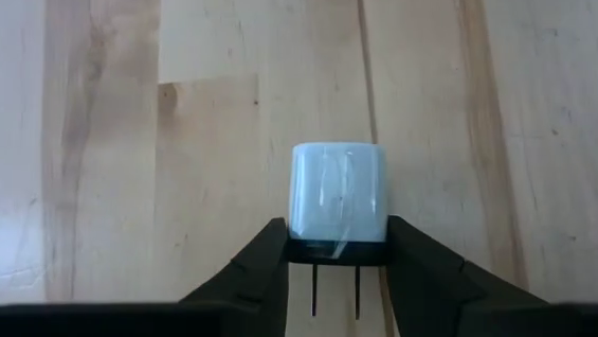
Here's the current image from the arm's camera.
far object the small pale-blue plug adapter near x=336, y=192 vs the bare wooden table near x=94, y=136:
bare wooden table
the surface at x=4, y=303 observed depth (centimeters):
14
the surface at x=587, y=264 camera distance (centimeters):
10
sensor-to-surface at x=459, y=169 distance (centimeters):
12
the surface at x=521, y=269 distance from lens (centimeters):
11
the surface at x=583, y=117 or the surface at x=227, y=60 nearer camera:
surface at x=583, y=117
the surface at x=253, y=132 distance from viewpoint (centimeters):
13
